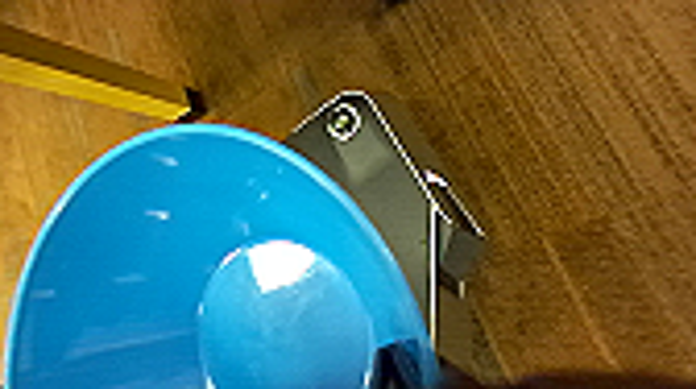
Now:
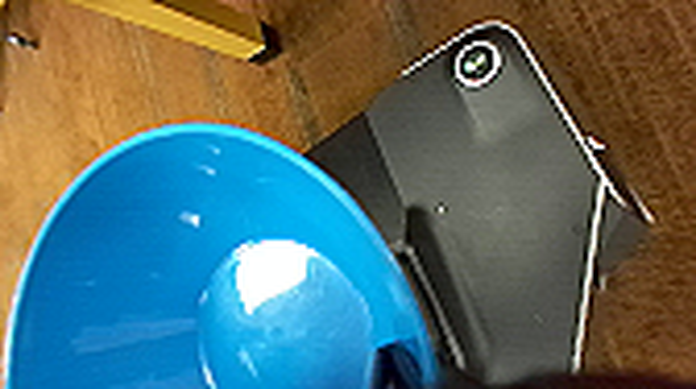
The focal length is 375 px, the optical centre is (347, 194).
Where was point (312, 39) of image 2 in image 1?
[233, 100]
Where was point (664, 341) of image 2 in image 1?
[531, 336]
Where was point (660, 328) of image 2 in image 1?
[526, 325]
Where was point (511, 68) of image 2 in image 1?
[367, 125]
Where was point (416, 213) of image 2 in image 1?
hidden
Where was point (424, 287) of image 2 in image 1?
hidden
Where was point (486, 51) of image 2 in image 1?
[349, 113]
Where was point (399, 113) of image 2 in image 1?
hidden
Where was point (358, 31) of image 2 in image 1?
[271, 93]
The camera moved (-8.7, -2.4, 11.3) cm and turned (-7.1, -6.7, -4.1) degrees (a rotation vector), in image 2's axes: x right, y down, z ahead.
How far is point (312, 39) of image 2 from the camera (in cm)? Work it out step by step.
Match in image 1: (233, 100)
Lens distortion: small
Corrected for the turn = (233, 100) rotated by (7.1, 6.7, 4.1) degrees = (285, 46)
Shift in x = 285 - 312 = -27 px
Pixels from centre = 285 - 347 = -62 px
Depth = (focal length * move right - pixels from centre * move ahead) / shift = (375 * (-8.7) - (-62) * 11.3) / (-27) = (-3262.5 - (-700.6)) / (-27) = -2561.9 / (-27) = 94.9 cm
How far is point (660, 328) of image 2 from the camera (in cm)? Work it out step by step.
Match in image 1: (526, 325)
Lens distortion: small
Corrected for the turn = (526, 325) rotated by (7.1, 6.7, 4.1) degrees = (566, 295)
Shift in x = 566 - 660 = -94 px
Pixels from centre = 566 - 347 = 219 px
Depth = (focal length * move right - pixels from centre * move ahead) / shift = (375 * (-8.7) - 219 * 11.3) / (-94) = (-3262.5 - 2474.7) / (-94) = -5737.2 / (-94) = 61.0 cm
